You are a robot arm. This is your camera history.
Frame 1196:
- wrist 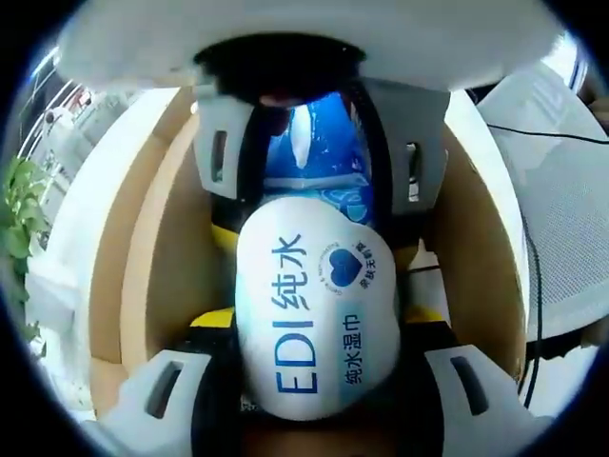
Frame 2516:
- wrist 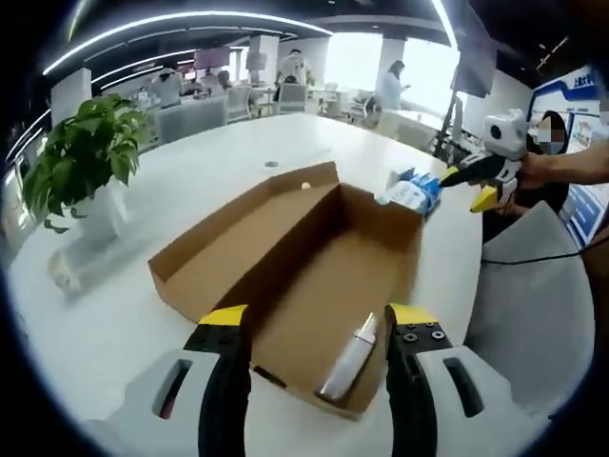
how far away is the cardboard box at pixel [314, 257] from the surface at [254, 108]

Roughly 401.4 centimetres

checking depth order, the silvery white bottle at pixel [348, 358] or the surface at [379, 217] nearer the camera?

The silvery white bottle at pixel [348, 358]

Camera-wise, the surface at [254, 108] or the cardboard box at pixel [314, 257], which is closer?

The cardboard box at pixel [314, 257]

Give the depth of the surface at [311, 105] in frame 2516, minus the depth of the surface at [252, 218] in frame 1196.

364.1 centimetres

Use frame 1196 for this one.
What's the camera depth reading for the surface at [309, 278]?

Roughly 8.2 centimetres

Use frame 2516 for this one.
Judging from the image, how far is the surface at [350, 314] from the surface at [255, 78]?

Roughly 420.1 centimetres

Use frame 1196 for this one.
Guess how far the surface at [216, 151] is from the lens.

Roughly 7.8 centimetres

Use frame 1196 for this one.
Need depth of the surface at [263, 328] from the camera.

Roughly 7.8 centimetres

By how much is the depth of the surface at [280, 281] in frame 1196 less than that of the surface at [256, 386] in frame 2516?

8.1 centimetres

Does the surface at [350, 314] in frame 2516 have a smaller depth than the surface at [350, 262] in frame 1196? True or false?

False

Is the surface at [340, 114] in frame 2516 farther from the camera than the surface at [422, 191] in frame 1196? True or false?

True

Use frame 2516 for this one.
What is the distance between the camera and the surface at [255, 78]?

Roughly 307.3 centimetres

